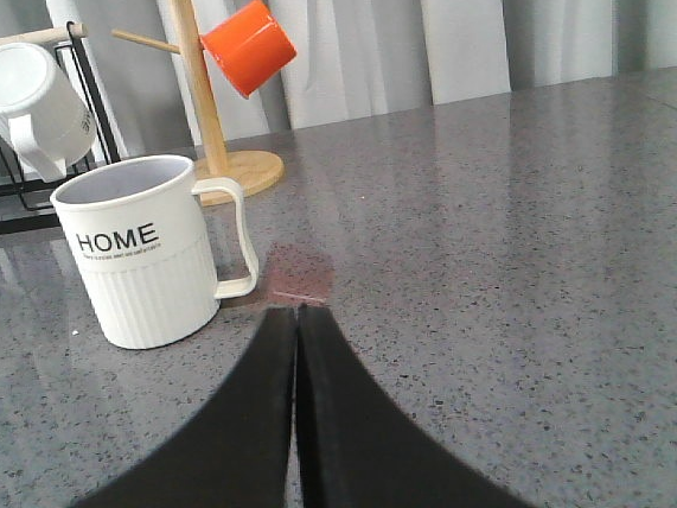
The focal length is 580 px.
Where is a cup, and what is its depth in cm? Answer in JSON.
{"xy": [129, 216], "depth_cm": 31.3}
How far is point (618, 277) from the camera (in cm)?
33.6
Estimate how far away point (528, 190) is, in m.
0.464
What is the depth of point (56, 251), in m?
0.519
